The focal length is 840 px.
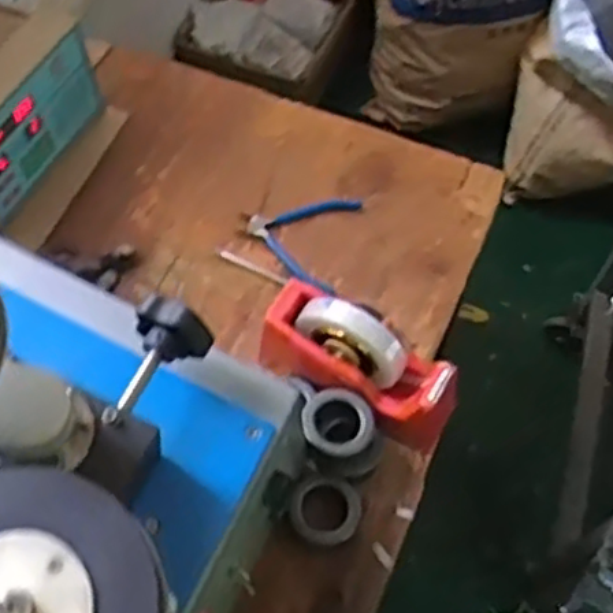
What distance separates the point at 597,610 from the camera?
92.3 cm

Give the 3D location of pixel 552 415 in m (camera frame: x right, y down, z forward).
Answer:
(0.469, 0.207, 1.677)

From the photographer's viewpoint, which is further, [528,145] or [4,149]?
[528,145]

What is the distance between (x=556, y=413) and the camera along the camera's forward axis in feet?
5.496

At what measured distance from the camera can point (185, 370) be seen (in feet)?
2.210

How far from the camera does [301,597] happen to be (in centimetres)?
79.5

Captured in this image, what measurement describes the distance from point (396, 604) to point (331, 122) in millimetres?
817

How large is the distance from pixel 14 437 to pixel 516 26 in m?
1.357

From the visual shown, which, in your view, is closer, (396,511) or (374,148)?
(396,511)

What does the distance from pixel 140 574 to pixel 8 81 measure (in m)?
0.678

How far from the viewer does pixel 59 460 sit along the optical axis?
0.593 meters

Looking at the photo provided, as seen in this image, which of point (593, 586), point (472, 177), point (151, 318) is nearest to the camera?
point (151, 318)

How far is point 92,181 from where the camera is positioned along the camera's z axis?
102.2 cm

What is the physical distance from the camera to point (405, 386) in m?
0.838

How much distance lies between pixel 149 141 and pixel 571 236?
992 millimetres

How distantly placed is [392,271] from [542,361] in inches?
31.03

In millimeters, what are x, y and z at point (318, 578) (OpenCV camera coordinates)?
(10, 252, 799)

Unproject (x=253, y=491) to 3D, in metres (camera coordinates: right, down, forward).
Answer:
(-0.043, 0.147, 0.680)

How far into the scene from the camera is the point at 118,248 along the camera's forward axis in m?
0.950

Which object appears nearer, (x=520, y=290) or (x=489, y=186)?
(x=489, y=186)

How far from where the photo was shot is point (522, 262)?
172.6 cm

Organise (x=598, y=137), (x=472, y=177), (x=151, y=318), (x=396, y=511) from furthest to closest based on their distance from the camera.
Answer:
(x=598, y=137)
(x=472, y=177)
(x=396, y=511)
(x=151, y=318)

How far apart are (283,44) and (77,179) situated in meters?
0.848
